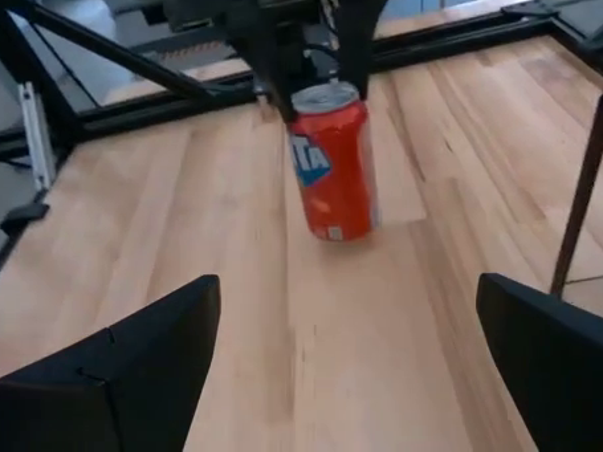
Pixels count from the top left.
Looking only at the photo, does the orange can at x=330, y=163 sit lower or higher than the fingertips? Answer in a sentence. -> In the photo, the orange can at x=330, y=163 appears higher than the fingertips.
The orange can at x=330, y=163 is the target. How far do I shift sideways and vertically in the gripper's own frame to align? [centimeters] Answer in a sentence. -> It's 0.2 centimetres to the right and 2.2 centimetres down in the gripper's frame.
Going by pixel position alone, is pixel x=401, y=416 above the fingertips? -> No.
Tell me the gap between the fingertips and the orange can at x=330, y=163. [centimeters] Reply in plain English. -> Distance from the fingertips to the orange can at x=330, y=163: 22.5 centimetres.
